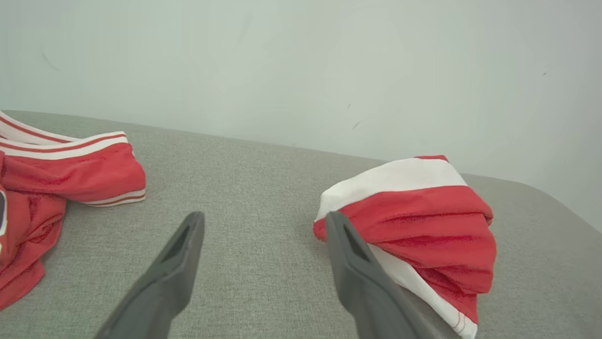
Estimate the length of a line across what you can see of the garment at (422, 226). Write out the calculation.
True size ≈ 14.9 cm
Opposite edges: (352, 177), (492, 276)
Apparent size = √((492 - 352)² + (276 - 177)²) = 171 px
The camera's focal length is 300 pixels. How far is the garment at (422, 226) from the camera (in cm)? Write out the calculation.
Depth = focal length × true size / apparent size = 300 × 14.9 / 171 = 26.1 cm
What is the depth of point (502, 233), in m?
0.38
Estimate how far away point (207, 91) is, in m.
0.55
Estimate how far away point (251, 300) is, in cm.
21.8
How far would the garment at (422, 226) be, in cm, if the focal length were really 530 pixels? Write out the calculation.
Depth = focal length × true size / apparent size = 530 × 14.9 / 171 = 46.2 cm
